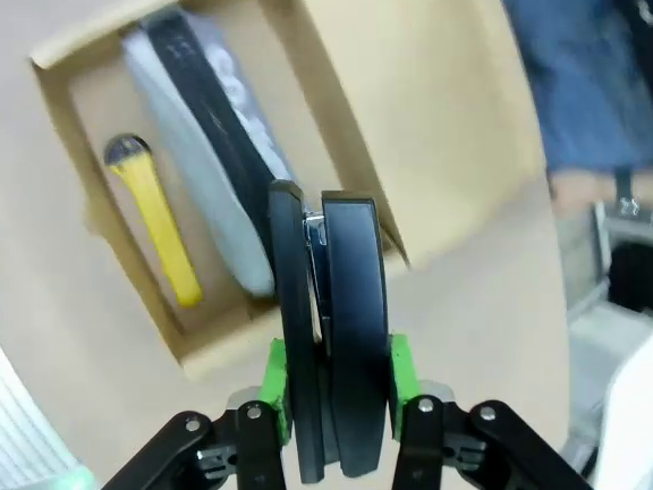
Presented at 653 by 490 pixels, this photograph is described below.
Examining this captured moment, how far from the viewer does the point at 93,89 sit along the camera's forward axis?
286mm

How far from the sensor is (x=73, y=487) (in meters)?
0.452

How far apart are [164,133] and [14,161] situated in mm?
159

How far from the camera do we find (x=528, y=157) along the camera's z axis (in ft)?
1.187

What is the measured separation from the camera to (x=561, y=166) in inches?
18.68

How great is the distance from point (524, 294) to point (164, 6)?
0.458 meters

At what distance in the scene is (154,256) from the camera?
0.323m

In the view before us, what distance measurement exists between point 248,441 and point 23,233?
315 millimetres

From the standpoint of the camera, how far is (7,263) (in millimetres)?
285

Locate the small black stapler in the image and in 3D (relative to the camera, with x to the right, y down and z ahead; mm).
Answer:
[328,285], at (1, 13, 131)

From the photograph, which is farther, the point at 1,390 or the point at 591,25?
the point at 1,390

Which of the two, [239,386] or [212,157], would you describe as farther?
[239,386]

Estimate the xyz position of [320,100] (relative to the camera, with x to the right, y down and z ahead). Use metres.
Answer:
(-0.005, -0.113, 0.308)

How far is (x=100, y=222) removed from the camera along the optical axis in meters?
0.237

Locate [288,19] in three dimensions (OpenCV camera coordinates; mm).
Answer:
(-28, -167, 273)

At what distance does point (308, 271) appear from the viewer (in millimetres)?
132

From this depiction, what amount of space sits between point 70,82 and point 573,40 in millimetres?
502

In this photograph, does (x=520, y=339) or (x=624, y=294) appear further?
(x=624, y=294)
